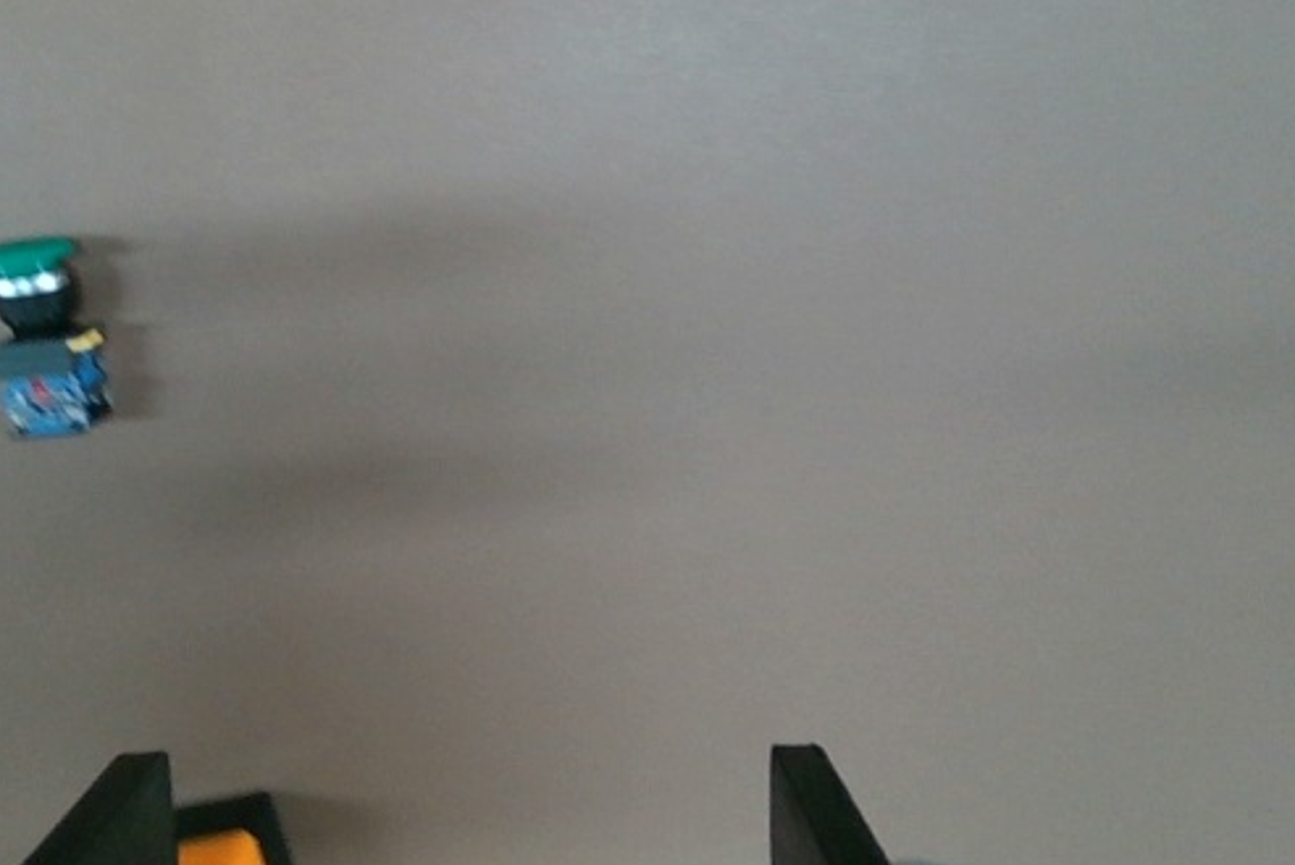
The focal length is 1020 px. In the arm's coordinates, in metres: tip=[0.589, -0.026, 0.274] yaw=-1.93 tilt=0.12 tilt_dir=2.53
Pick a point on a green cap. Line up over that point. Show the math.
Green cap: at (22, 258)
Spot straight below the gripper: (526, 385)
Error right in the picture ≈ -0.195 m
Error up in the picture ≈ 0.059 m
Picture right, in the arm's axes = (cos(yaw), sin(yaw)) = (cos(-1.93), sin(-1.93)) = (-0.352, -0.936)
Picture up, in the arm's axes = (-sin(yaw), cos(yaw)) = (0.936, -0.352)
Move = error right × picture right + error up × picture up = -0.195 × (-0.352, -0.936) + 0.059 × (0.936, -0.352) = (0.124, 0.162) m
Target = tip + move = (0.589, -0.026) + (0.124, 0.162) = (0.713, 0.136) m
Length of the move = √(0.124² + 0.162²) = 0.204 m
Lined up already (within 0.02 m)? 0.204 ≥ 0.02, so no
